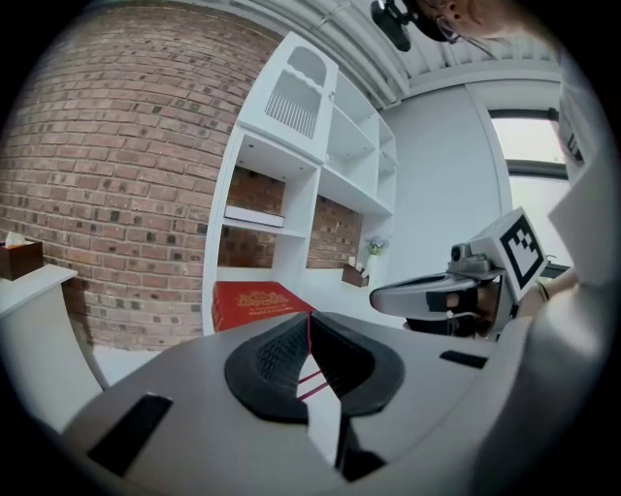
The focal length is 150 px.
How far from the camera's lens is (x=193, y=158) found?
451mm

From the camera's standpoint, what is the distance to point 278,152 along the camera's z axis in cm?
39.5

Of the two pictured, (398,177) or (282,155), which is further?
(398,177)

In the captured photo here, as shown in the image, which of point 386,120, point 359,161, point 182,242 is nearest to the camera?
point 182,242

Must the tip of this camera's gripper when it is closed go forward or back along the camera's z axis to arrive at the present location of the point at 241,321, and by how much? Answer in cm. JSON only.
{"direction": "forward", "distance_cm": 7.9}

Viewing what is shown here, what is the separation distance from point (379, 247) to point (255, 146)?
0.87 m

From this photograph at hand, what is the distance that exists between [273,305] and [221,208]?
24.6 cm

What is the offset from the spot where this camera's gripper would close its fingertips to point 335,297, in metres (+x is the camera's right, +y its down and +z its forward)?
(0.165, 0.296, 0.811)

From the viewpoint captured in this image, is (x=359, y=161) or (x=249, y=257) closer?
(x=249, y=257)

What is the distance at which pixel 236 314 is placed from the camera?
0.666ft

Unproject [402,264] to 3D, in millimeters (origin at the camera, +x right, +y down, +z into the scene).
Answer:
(607, 131, 853)

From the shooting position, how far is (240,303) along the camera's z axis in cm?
23.9

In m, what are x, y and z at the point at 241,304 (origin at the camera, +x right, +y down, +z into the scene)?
(-0.120, 0.107, 0.236)

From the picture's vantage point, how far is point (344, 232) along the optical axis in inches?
41.80

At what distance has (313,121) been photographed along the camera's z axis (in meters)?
0.42

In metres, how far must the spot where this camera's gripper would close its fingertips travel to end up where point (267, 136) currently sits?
0.44

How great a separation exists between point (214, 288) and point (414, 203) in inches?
44.08

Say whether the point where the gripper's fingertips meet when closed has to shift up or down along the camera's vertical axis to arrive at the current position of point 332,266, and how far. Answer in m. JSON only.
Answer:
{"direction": "down", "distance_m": 0.102}

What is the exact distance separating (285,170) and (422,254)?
2.944ft

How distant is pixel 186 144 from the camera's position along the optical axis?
421mm

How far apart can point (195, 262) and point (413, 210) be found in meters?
1.23

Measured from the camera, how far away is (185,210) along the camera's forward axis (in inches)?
18.51

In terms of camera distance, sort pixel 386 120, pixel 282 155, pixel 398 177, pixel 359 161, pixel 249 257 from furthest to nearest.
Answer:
pixel 386 120 → pixel 398 177 → pixel 359 161 → pixel 249 257 → pixel 282 155

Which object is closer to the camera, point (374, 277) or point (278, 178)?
point (278, 178)

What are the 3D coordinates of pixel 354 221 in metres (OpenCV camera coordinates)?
(0.363, -0.188, 1.123)

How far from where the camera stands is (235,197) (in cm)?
58.4

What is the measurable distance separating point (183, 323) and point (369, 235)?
1221 millimetres
